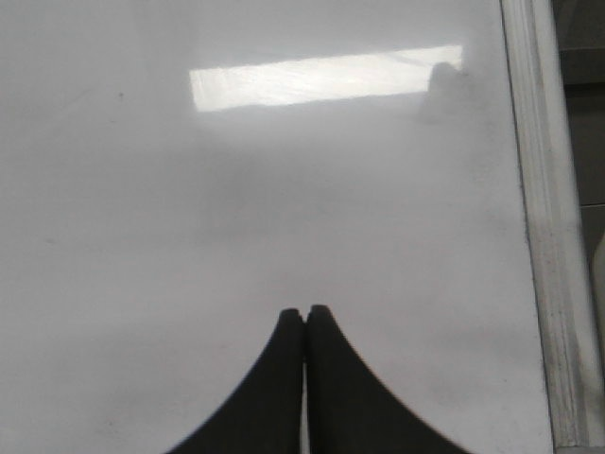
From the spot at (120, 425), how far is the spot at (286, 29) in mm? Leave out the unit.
177

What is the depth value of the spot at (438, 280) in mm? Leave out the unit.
189

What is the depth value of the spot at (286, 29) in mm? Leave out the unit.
199

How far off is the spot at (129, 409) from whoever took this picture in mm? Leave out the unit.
187

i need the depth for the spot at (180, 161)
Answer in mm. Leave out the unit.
194

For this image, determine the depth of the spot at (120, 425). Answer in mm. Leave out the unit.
187

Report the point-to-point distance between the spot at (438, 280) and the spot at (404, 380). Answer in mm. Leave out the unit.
42

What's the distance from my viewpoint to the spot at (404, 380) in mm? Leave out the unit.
185

